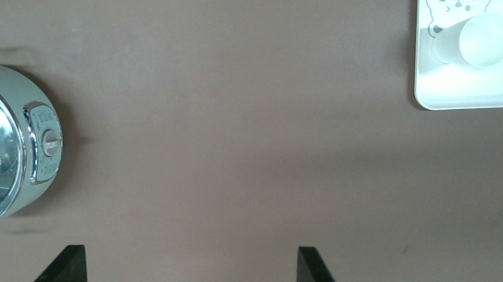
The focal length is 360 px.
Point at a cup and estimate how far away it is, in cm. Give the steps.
Location: (480, 42)
Endpoints: (470, 18), (470, 65)
Span in pixels = 65 - 18 = 47 px
Actual span ≈ 6.5 cm
Depth = focal length · actual span / span in pixels = 360 · 6.5 / 47 = 49.8 cm
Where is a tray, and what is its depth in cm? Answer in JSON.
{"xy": [447, 94], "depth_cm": 58.8}
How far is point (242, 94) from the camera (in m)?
0.601
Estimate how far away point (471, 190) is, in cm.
61.6
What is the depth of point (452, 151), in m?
0.608
